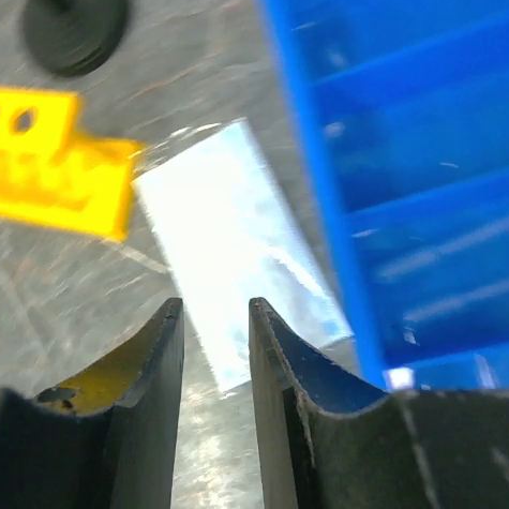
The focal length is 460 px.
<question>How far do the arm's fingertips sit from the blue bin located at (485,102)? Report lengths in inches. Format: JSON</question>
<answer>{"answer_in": 9.8}</answer>
